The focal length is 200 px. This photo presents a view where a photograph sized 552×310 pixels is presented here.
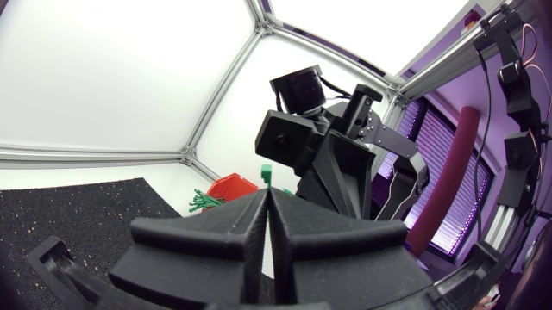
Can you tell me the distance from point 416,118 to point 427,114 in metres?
0.22

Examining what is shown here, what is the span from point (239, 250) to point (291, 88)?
8.62 inches

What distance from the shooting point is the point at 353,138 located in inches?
6.29

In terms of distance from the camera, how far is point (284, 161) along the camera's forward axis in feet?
0.65

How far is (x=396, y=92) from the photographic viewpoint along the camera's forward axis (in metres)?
0.68

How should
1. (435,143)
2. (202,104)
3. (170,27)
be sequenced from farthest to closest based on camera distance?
1. (435,143)
2. (202,104)
3. (170,27)

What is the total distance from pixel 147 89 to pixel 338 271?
2.124 feet

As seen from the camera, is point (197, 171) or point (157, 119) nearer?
point (157, 119)

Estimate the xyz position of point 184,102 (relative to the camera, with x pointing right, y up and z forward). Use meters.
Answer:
(-0.333, 0.150, 0.718)

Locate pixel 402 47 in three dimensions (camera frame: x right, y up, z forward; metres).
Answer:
(0.445, 0.308, 0.482)

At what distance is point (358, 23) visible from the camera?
0.52 m

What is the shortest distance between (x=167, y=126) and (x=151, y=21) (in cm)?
41.9

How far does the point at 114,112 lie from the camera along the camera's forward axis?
432mm

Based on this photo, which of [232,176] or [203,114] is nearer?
[232,176]

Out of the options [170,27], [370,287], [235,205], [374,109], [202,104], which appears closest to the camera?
[370,287]

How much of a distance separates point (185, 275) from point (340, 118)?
0.535 ft

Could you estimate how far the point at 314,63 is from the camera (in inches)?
32.08

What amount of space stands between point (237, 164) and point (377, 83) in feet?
2.36

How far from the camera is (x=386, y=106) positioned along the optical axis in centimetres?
73.7

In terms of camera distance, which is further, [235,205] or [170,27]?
[170,27]

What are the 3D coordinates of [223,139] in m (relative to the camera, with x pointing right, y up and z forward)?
(-0.201, 0.007, 0.876)

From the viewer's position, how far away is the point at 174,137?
2.538 feet

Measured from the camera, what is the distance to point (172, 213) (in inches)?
17.87
